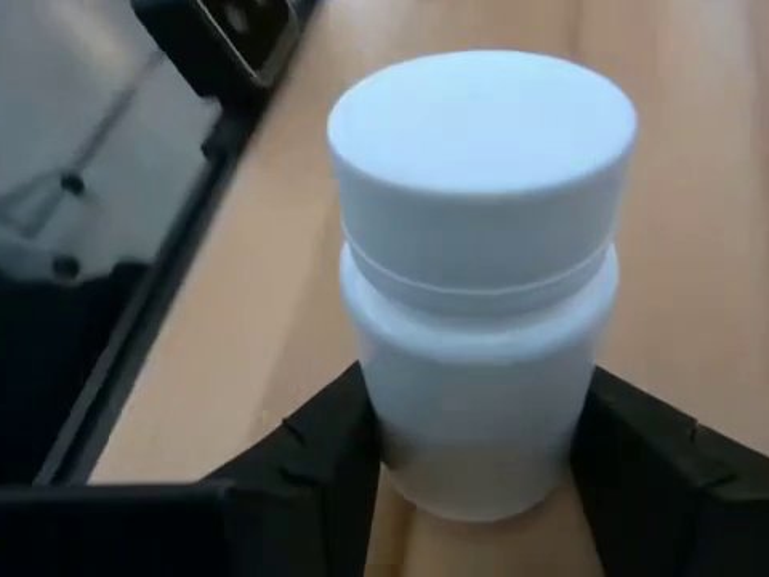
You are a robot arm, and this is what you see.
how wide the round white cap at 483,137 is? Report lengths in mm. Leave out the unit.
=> 30
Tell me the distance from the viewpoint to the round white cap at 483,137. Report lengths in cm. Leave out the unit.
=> 5.5
